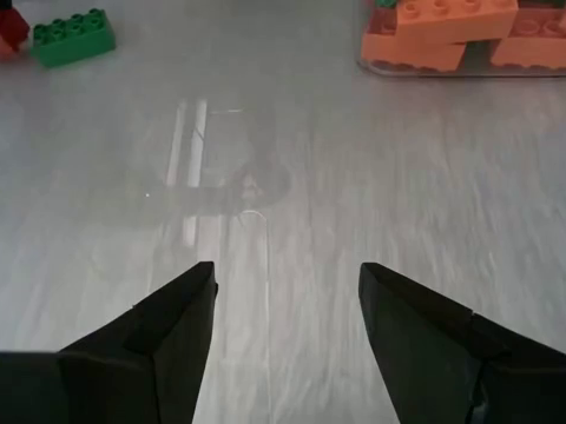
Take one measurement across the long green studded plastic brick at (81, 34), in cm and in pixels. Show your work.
Actual size: about 6.7 cm
Opposite edges: (32, 49), (109, 27)
Size in pixels = sqrt((109 - 32)^2 + (49 - 27)^2) = 80 px
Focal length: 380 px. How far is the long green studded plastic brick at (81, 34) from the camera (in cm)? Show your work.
Distance = focal length * actual size / size in pixels = 380 * 6.7 / 80 = 31.8 cm
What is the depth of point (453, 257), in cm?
20.4
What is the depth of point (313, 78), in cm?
28.5
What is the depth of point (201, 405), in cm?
18.3
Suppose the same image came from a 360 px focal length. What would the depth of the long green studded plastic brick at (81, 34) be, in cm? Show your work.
Distance = focal length * actual size / size in pixels = 360 * 6.7 / 80 = 30.1 cm
